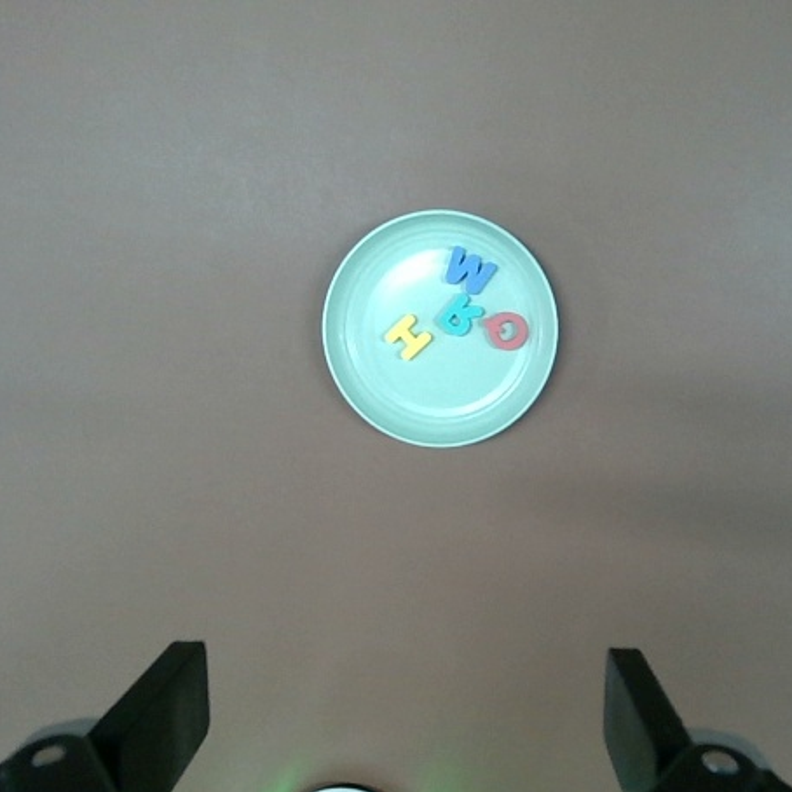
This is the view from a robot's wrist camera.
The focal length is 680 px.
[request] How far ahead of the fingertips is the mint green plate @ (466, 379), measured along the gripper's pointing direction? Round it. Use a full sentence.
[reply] The forward offset of the mint green plate @ (466, 379) from the gripper's fingertips along the approach axis is 44 centimetres.
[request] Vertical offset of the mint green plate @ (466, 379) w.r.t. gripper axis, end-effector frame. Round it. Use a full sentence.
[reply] In the end effector frame, the vertical misalignment between the approach axis and the mint green plate @ (466, 379) is 7 centimetres up.
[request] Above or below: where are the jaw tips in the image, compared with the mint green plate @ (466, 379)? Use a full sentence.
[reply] In the image, the jaw tips are below the mint green plate @ (466, 379).
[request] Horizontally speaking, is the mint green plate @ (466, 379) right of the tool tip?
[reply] yes
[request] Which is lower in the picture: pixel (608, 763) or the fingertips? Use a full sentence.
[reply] In the picture, pixel (608, 763) appears lower than the fingertips.
